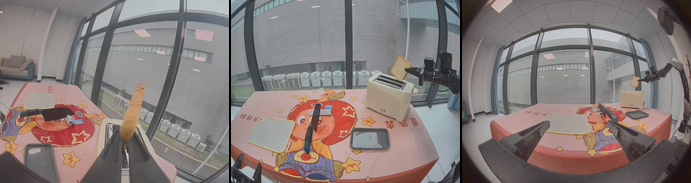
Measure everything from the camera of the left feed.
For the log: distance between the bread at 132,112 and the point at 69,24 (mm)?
They're about 4412 mm apart.
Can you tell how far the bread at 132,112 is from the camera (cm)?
8.0 cm from the camera.
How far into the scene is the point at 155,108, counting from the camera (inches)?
Around 40.6 in.
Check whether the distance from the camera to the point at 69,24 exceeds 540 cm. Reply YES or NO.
NO
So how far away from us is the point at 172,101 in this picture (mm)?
Its depth is about 856 mm.
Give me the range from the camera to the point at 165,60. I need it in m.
Roughly 0.915 m from the viewpoint.
